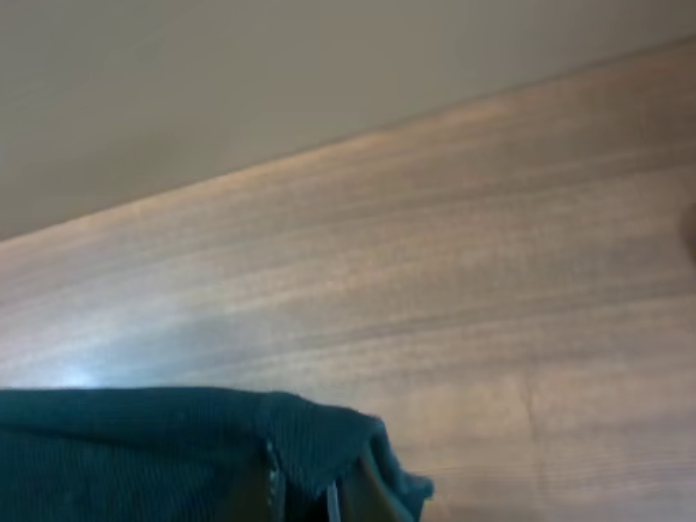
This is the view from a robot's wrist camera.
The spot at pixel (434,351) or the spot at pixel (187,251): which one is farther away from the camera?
My answer is the spot at pixel (187,251).
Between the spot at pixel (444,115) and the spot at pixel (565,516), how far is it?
It's about 38.8 centimetres.
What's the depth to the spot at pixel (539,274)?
About 47.4 centimetres.
